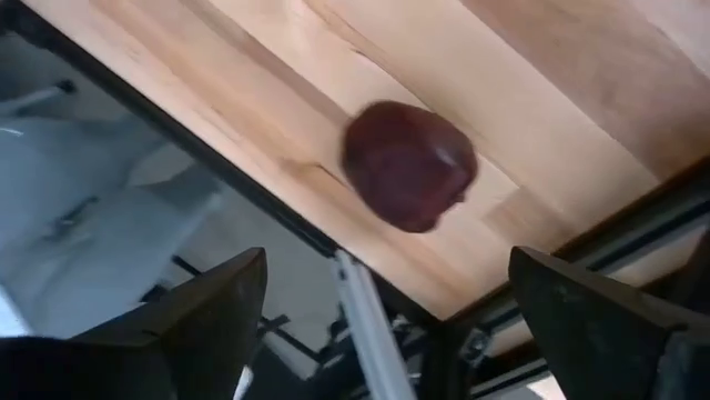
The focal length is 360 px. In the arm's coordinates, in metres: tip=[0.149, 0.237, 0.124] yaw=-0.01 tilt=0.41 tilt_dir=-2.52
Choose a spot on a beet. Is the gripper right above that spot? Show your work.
Beet: pixel (425, 142)
Where the gripper would land: (454, 113)
Gap right in the picture ≈ -0.012 m
Gap up in the picture ≈ -0.010 m
Picture right, in the arm's axes = (cos(yaw), sin(yaw)) = (cos(-0.01), sin(-0.01)) = (1.000, -0.010)
Picture up, in the arm's axes = (-sin(yaw), cos(yaw)) = (0.010, 1.000)
Move = gap right * picture right + gap up * picture up = -0.012 * (1.000, -0.010) + (-0.010) * (0.010, 1.000) = (-0.012, -0.010) m
Goal = tip + move = (0.149, 0.237) + (-0.012, -0.010) = (0.137, 0.227) m
Distance to move = sqrt((-0.012)^2 + (-0.010)^2) = 0.016 m
Lined up (within 0.02 m)? 0.016 < 0.02, so yes
